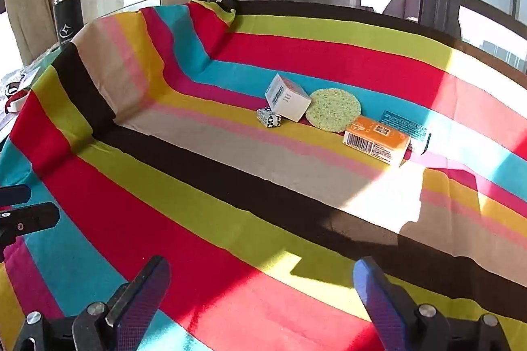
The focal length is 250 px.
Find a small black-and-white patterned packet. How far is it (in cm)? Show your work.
Pixel: (269, 118)
Edge pixels: (256, 111), (280, 126)
Apparent span = sqrt((280 - 256)^2 + (126 - 111)^2) = 28 px
Real span ≈ 3.8 cm
Depth = focal length * real span / apparent span = 250 * 3.8 / 28 = 33.9 cm
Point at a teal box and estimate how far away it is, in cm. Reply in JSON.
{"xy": [406, 126], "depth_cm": 28.1}
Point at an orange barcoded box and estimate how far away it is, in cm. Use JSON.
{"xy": [376, 141], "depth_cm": 25.8}
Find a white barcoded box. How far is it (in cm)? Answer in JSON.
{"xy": [286, 97], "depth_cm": 29.8}
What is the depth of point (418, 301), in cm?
14.8
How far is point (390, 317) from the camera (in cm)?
7.2
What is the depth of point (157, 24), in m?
0.320
